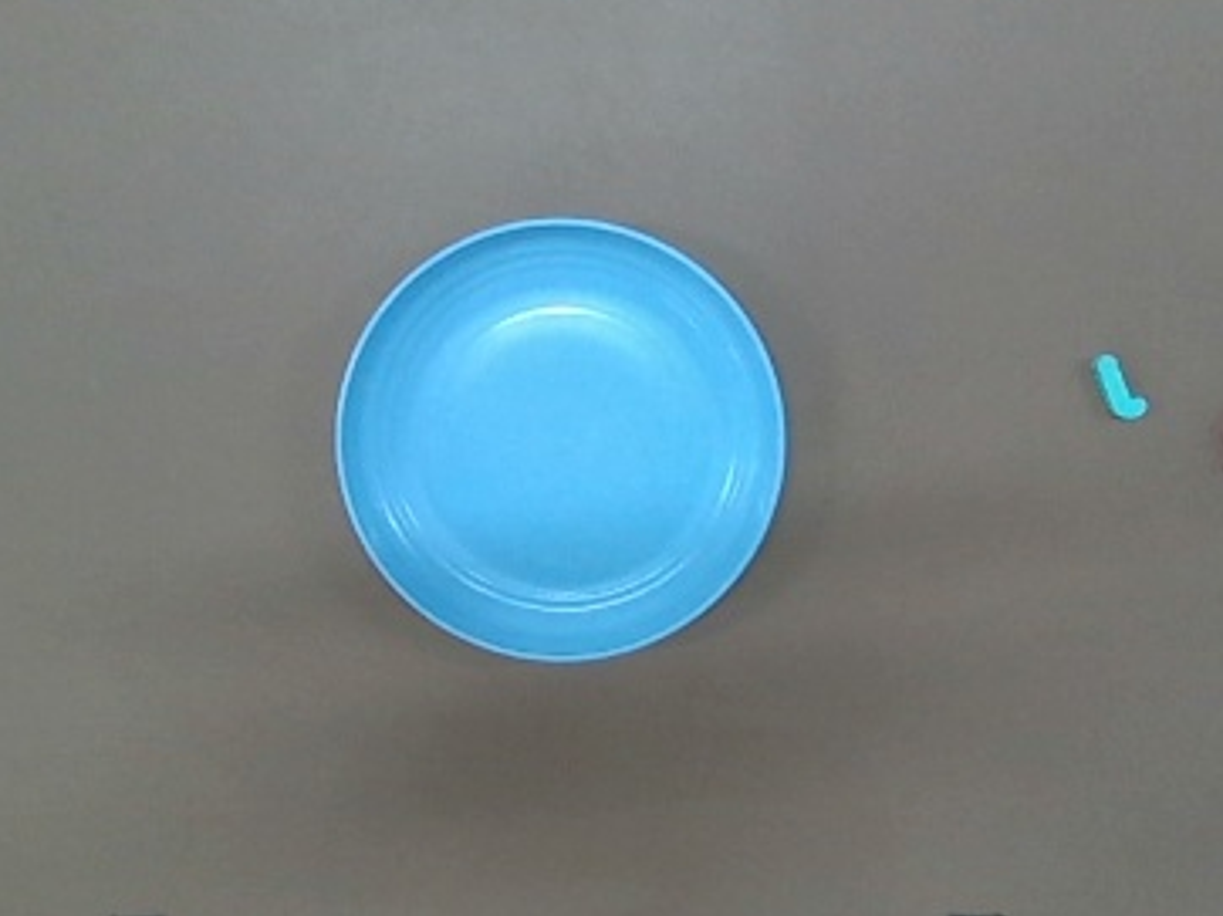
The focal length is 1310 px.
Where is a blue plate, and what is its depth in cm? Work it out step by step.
Position in the image: (562, 410)
Edge pixels: (339, 441), (785, 441)
Apparent size = 785 − 339 = 446 px
True size ≈ 19.6 cm
Distance = focal length × true size / apparent size = 1310 × 19.6 / 446 = 57.6 cm
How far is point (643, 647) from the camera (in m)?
0.59
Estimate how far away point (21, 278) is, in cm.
57.9
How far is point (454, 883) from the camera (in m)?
0.63
